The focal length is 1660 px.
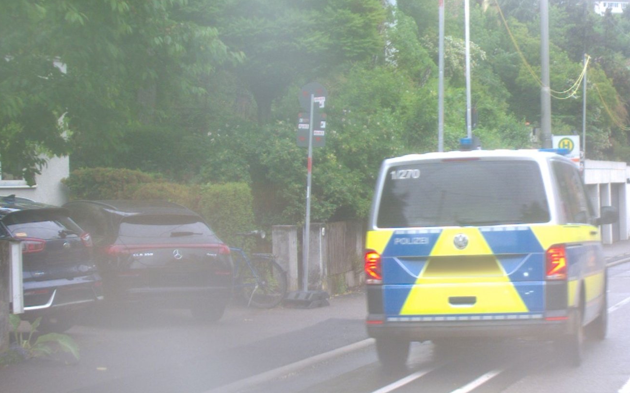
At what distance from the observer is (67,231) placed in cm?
1757

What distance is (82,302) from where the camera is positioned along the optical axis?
57.1 ft

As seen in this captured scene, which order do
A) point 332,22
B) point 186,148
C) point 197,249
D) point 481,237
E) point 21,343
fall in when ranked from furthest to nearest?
1. point 186,148
2. point 332,22
3. point 197,249
4. point 21,343
5. point 481,237

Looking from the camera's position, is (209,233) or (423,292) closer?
(423,292)

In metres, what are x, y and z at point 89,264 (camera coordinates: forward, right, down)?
(17.68, -2.39, 0.72)

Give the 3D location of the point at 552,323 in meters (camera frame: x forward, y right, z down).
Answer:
(13.74, 1.97, 1.04)

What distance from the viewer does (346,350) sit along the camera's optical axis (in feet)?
54.6

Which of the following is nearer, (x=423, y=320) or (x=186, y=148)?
(x=423, y=320)

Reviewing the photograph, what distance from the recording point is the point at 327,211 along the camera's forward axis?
25.0 meters

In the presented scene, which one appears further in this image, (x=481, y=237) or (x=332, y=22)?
(x=332, y=22)

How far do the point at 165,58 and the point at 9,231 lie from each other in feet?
9.08

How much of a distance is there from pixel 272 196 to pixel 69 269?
30.1ft

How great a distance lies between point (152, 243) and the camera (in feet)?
63.1

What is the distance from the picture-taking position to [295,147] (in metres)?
24.9

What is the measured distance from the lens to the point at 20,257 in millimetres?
15028

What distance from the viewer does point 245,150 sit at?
25718 millimetres

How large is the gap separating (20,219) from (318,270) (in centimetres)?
639

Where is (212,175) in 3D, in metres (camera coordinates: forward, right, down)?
(25.34, -1.56, -0.31)

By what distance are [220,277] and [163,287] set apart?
0.68 m

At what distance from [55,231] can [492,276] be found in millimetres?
5618

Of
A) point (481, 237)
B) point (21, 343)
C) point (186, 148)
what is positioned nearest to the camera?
point (481, 237)

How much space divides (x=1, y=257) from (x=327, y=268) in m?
10.4

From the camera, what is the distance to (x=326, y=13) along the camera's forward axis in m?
26.0
